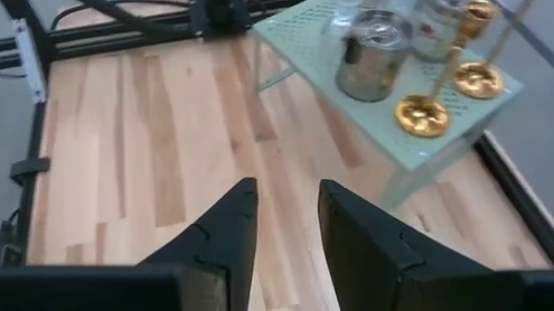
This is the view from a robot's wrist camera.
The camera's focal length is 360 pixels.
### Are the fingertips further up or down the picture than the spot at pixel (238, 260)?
up

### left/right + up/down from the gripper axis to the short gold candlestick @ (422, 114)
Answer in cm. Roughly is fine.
right 20 centimeters and down 8 centimeters

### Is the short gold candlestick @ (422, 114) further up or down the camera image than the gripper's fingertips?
up

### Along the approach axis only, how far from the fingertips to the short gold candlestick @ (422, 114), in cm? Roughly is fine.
roughly 33 centimeters

